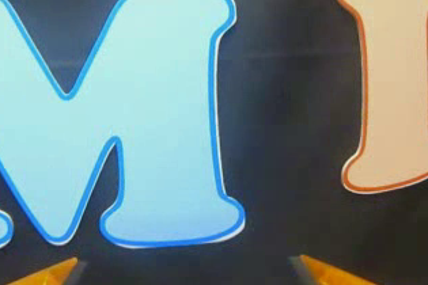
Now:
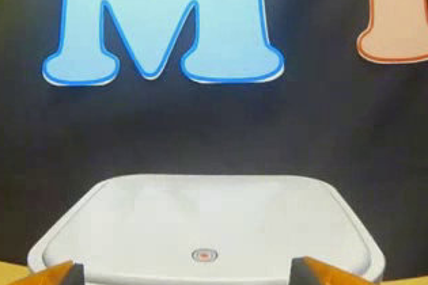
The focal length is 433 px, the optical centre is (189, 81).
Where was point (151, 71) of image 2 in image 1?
[58, 234]
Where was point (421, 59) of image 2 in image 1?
[417, 180]
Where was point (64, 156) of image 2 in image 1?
out of view
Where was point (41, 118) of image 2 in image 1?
out of view
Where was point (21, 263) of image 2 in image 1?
out of view
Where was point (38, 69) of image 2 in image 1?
out of view
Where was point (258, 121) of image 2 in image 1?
out of view
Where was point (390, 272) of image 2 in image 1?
out of view
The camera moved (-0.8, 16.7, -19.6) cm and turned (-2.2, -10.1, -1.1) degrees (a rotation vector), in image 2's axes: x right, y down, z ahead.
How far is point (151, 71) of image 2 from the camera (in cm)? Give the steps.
Same point in image 1: (58, 234)
Lens distortion: too large to triangulate
Estimated depth ≈ 59.9 cm
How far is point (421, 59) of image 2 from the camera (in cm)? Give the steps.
Same point in image 1: (417, 180)
Lens distortion: too large to triangulate
Estimated depth ≈ 59.8 cm
